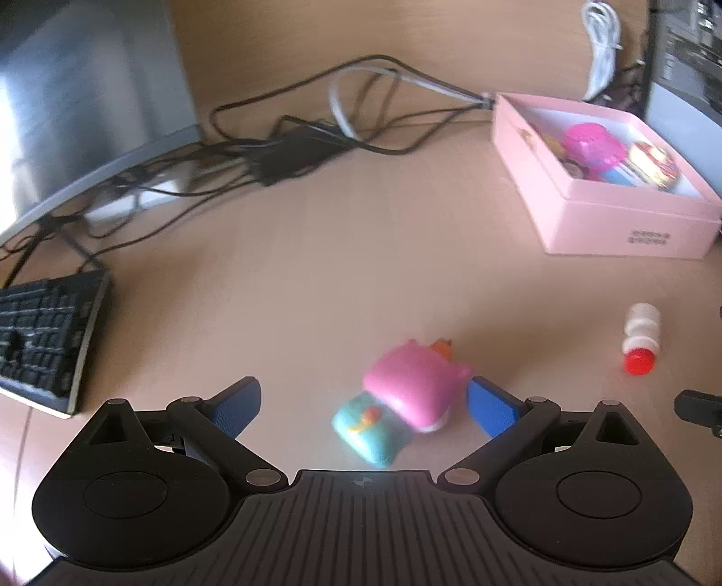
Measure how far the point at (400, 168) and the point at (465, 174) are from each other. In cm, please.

Roughly 6.7 cm

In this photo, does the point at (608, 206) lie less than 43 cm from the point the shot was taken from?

Yes

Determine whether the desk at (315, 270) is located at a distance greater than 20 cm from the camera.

Yes

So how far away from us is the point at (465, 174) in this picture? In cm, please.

Roughly 31.2 cm

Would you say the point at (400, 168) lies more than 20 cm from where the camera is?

Yes

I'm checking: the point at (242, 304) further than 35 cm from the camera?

No

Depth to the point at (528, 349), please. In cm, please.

Roughly 18.9 cm

